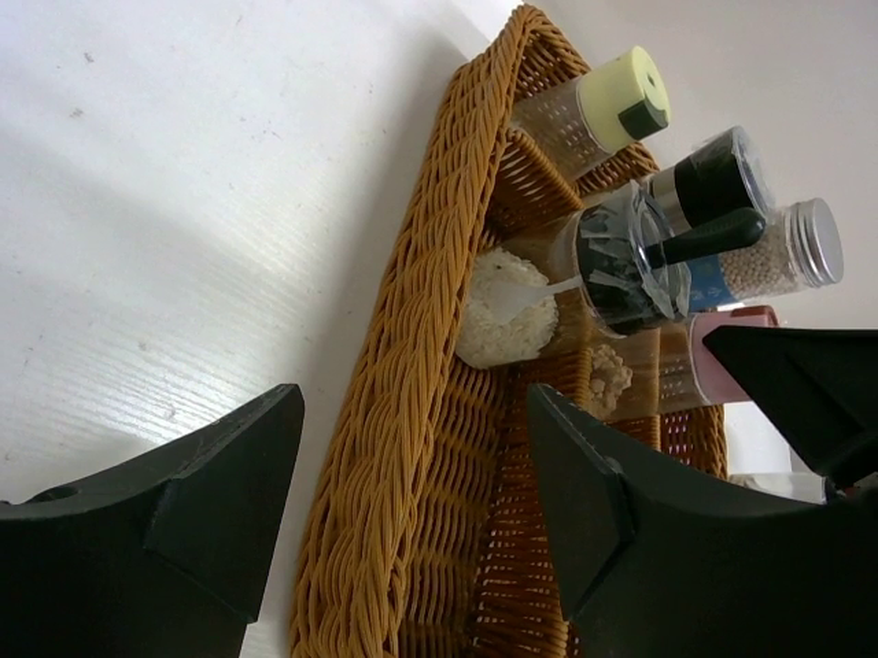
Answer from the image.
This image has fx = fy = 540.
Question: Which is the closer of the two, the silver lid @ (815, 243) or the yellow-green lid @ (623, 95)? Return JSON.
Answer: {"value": "yellow-green lid"}

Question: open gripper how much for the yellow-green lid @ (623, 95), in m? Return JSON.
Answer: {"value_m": 0.049}

